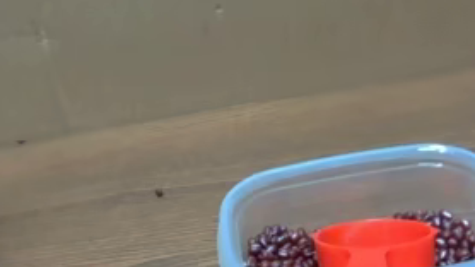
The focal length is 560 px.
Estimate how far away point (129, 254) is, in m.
0.424
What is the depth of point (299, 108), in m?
0.600
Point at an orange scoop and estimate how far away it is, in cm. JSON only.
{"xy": [371, 250], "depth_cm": 27.6}
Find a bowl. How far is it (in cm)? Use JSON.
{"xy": [375, 183], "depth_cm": 34.9}
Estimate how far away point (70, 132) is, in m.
0.647
